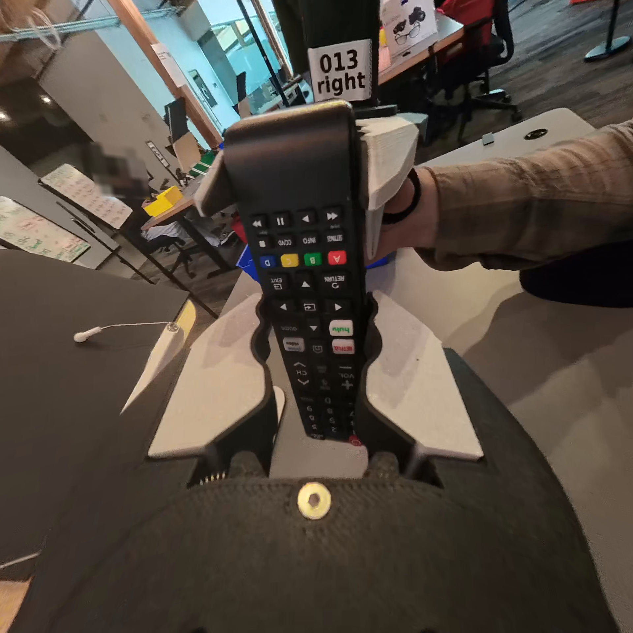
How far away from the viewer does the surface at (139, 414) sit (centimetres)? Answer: 6.9 centimetres
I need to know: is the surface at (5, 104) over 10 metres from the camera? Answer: no
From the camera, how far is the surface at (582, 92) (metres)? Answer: 1.793 metres
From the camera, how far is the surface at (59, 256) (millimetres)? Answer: 1092 millimetres
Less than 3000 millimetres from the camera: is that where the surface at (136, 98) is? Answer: no
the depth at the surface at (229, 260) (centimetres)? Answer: 281.2 centimetres
